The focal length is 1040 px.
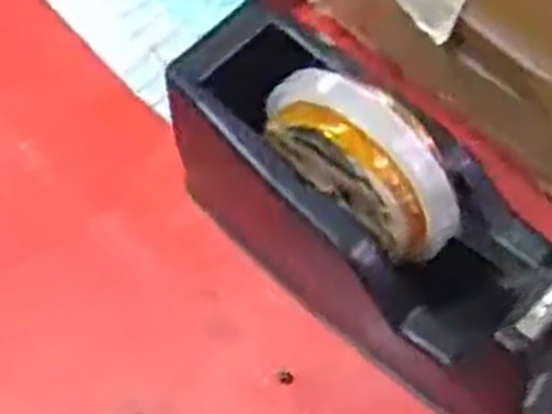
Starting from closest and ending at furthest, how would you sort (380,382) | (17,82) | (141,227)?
1. (380,382)
2. (141,227)
3. (17,82)

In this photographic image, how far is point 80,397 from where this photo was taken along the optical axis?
47.1 centimetres

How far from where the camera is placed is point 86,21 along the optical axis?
53.8 cm

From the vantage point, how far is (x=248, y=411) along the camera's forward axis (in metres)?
0.448

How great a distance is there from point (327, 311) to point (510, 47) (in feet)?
0.459

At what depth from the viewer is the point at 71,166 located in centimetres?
53.6

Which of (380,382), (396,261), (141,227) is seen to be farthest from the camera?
(141,227)

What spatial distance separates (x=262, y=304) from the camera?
469mm

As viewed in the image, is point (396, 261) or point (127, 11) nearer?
point (396, 261)

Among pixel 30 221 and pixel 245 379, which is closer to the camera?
pixel 245 379

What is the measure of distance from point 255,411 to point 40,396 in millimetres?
101

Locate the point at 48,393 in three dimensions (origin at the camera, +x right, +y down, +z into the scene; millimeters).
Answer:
(-102, 84, 476)

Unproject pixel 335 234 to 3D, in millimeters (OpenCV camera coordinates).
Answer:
(23, 11, 401)

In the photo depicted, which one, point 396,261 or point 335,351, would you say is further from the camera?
point 335,351

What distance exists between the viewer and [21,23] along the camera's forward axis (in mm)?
579

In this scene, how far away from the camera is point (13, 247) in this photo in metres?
0.521

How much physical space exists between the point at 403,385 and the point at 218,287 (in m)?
0.098

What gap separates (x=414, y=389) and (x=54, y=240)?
0.642 ft

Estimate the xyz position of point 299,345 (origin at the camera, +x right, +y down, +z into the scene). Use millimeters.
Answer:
(10, 61, 457)

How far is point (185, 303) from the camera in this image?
0.481 m

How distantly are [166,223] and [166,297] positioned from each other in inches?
1.53

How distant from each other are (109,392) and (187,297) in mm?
55

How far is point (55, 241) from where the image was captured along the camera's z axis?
1.700 feet
